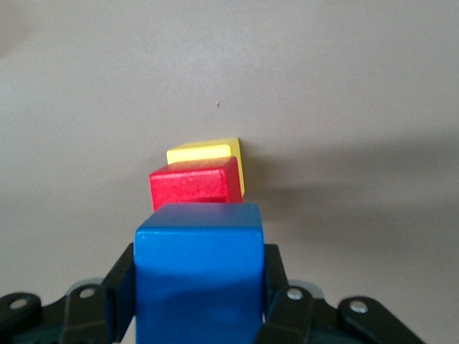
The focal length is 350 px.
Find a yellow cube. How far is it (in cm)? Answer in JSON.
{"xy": [217, 148], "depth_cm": 26.6}
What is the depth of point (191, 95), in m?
0.311
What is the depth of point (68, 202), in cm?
34.4
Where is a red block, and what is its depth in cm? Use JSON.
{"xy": [210, 180], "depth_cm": 21.2}
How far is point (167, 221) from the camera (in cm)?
14.6
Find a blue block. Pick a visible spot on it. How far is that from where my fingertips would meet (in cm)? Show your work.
Where the fingertips would meet: at (205, 263), depth: about 16.4 cm
Blue block: at (199, 252), depth: about 13.1 cm
Ahead = object depth - fingertip depth = 13.1 - 16.4 = -3.3 cm
Right of the fingertips: about 0.0 cm
Down from the fingertips: about -1.6 cm
Straight-line distance = sqrt(ahead^2 + right^2 + down^2) = sqrt((-3.3)^2 + 0.0^2 + (-1.6)^2) = 3.7 cm
